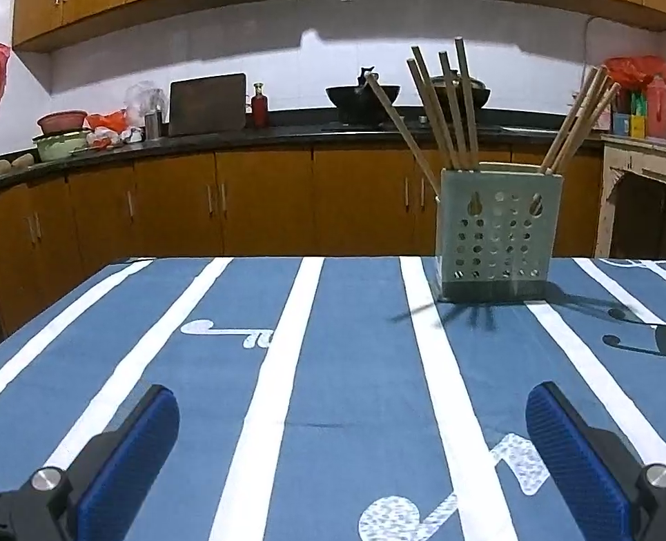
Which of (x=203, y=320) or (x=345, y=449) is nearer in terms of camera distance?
(x=345, y=449)

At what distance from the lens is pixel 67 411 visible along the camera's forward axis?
0.275 metres

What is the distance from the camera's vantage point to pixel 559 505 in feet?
0.616

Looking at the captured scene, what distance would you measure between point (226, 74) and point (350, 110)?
2.538ft

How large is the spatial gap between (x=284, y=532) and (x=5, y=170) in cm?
234.4

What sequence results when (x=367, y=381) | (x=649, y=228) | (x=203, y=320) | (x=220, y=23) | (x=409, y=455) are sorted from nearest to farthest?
(x=409, y=455) → (x=367, y=381) → (x=203, y=320) → (x=649, y=228) → (x=220, y=23)

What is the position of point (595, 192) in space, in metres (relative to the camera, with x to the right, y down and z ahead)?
(1.077, -0.323, 1.484)

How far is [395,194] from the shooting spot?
158.2cm

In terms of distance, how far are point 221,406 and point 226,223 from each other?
1449 mm

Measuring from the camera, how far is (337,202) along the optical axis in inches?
63.31

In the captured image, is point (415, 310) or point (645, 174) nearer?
point (415, 310)

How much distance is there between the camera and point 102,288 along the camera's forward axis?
50.6 centimetres

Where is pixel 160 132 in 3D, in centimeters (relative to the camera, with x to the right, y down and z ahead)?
(-92.5, -73.3, 204.6)

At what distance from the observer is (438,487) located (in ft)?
0.712

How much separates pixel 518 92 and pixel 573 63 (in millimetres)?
389

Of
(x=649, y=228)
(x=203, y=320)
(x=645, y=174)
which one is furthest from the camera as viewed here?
(x=649, y=228)

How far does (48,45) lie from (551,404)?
2795 mm

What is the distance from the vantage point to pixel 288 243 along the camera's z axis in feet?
5.530

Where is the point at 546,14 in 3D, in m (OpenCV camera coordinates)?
(1.109, -1.367, 1.736)

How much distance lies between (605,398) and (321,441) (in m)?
0.221

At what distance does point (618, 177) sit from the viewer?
1.316m

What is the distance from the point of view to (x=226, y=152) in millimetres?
1570

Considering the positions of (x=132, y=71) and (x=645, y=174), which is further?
(x=132, y=71)
